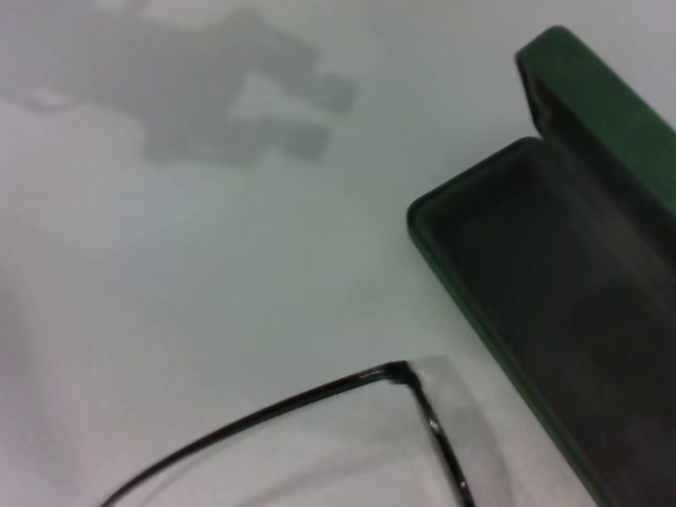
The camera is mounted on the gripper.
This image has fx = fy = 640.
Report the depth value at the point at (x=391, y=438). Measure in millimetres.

213 mm

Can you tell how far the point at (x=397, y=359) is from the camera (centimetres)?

22 cm

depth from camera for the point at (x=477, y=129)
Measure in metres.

0.25 m

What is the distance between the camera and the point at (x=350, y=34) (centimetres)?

28 cm

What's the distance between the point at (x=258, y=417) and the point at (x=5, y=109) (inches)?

7 in

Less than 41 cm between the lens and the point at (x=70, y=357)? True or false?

true

